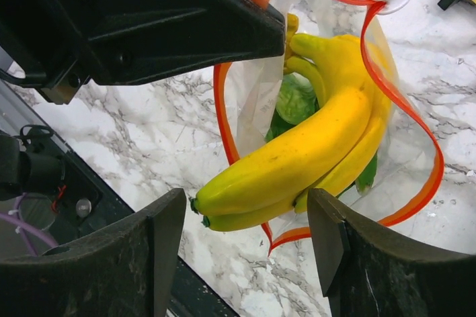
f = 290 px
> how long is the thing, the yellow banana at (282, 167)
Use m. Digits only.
0.108
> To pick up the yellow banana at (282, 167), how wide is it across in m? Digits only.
0.029
